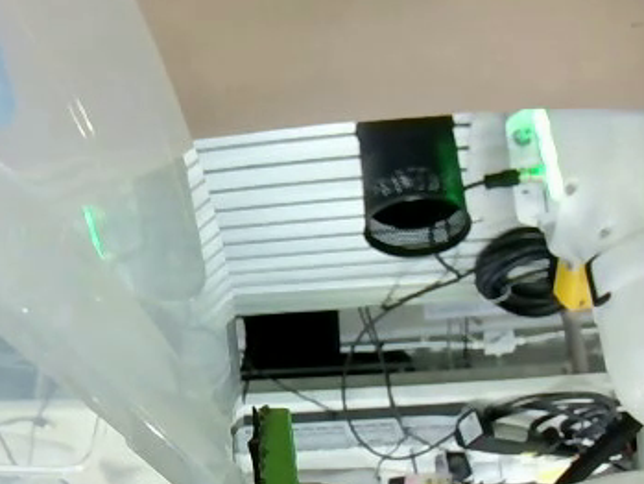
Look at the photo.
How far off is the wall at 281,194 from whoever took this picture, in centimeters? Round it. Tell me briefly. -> Measured from the camera, the wall at 281,194 is 63 centimeters away.
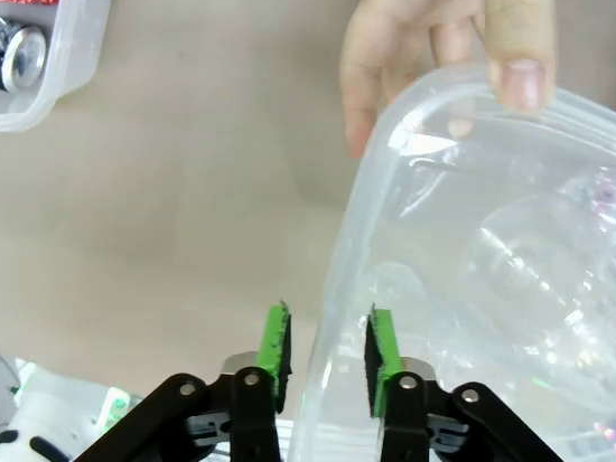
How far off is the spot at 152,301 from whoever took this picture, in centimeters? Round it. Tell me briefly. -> Measured from the camera, the spot at 152,301 is 33 centimeters away.
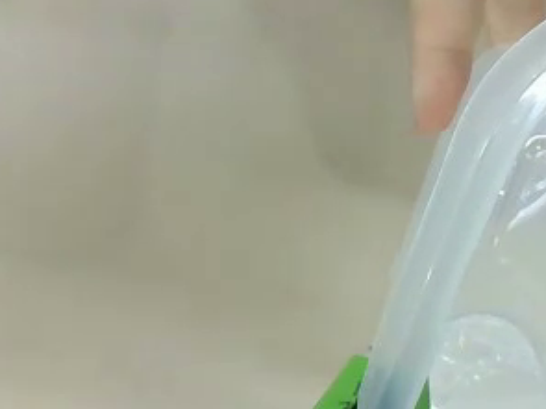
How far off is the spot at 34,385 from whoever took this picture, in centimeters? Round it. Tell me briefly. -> Measured from the camera, the spot at 34,385 is 33 centimeters away.
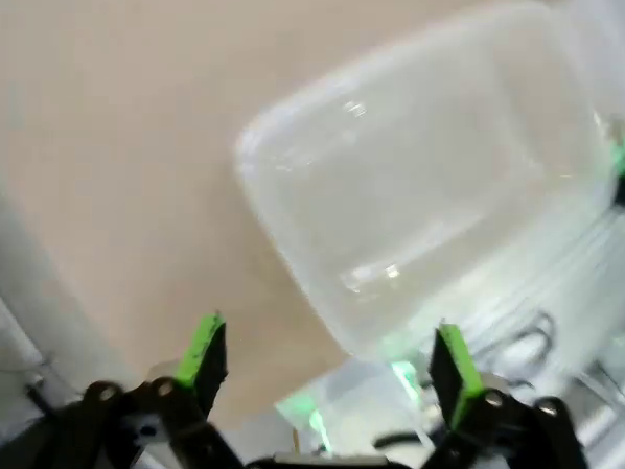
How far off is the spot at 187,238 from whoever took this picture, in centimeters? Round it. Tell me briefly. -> Measured from the camera, the spot at 187,238 is 36 centimeters away.
